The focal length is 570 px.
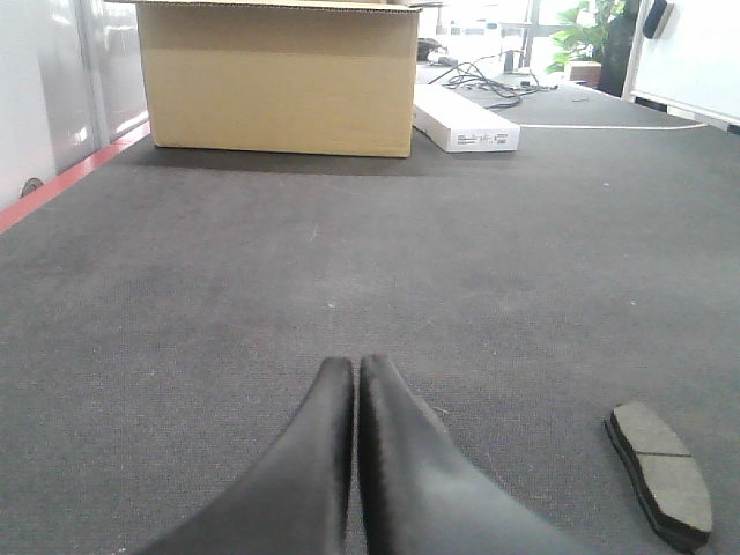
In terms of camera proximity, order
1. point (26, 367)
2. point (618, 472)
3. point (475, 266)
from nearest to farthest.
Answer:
point (618, 472)
point (26, 367)
point (475, 266)

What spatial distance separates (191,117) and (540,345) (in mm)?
742

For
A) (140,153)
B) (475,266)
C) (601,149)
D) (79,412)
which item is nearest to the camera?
(79,412)

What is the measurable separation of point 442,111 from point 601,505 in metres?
0.960

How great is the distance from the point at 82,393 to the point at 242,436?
119mm

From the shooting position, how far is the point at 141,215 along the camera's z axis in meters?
0.699

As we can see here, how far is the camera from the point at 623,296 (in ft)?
1.767

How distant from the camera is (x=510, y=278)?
22.29 inches

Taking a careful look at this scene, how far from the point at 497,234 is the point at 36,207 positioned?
56.6 cm

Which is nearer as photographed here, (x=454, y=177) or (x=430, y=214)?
(x=430, y=214)

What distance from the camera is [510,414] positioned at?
0.378 meters

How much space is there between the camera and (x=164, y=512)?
30.1 cm

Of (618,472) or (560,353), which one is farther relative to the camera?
(560,353)

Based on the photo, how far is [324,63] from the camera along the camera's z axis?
0.938 metres

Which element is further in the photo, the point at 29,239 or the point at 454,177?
the point at 454,177

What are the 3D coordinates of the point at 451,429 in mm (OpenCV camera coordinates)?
(62, 113, 363)

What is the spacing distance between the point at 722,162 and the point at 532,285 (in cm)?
71.8

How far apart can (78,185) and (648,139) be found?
1084 millimetres

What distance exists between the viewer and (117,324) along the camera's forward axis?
0.467m

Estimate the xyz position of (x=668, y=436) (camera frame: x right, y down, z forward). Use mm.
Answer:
(189, 111, 346)

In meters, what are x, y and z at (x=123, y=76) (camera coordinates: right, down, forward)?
(-0.468, -0.355, 1.164)

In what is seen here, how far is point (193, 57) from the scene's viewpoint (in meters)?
0.938

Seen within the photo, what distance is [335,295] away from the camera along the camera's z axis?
0.524m
